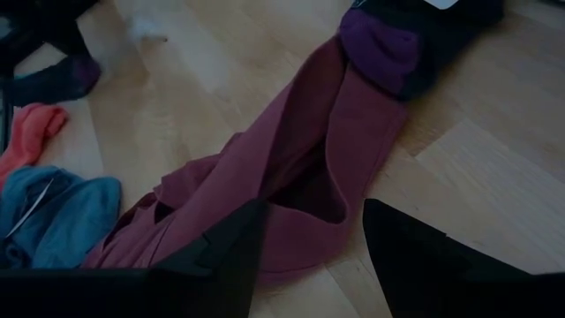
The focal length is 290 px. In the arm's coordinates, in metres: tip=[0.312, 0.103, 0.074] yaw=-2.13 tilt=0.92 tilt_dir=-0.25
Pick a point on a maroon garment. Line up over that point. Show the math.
Maroon garment: at (303, 162)
Spot straight below the gripper: (346, 244)
Offset right in the picture ~ -0.019 m
Offset up in the picture ~ 0.047 m
Picture right, in the arm's axes = (cos(yaw), sin(yaw)) = (cos(-2.13), sin(-2.13)) = (-0.531, -0.848)
Picture up, in the arm's axes = (-sin(yaw), cos(yaw)) = (0.848, -0.531)
Move = offset right * picture right + offset up * picture up = -0.019 * (-0.531, -0.848) + 0.047 * (0.848, -0.531) = (0.050, -0.009) m
Target = tip + move = (0.312, 0.103) + (0.050, -0.009) = (0.362, 0.094) m
Distance to move = sqrt(0.050**2 + (-0.009)**2) = 0.051 m
Lined up to begin with (within 0.02 m)? 0.051 >= 0.02, so no
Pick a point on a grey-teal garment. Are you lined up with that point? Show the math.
Grey-teal garment: at (71, 219)
Spot straight below the gripper: (346, 244)
Offset right in the picture ~ -0.230 m
Offset up in the picture ~ 0.035 m
Picture right, in the arm's axes = (cos(yaw), sin(yaw)) = (cos(-2.13), sin(-2.13)) = (-0.531, -0.848)
Picture up, in the arm's axes = (-sin(yaw), cos(yaw)) = (0.848, -0.531)
Move = offset right * picture right + offset up * picture up = -0.230 * (-0.531, -0.848) + 0.035 * (0.848, -0.531) = (0.152, 0.176) m
Target = tip + move = (0.312, 0.103) + (0.152, 0.176) = (0.464, 0.279) m
Distance to move = sqrt(0.152**2 + 0.176**2) = 0.233 m
Lined up (within 0.02 m)? 0.233 >= 0.02, so no
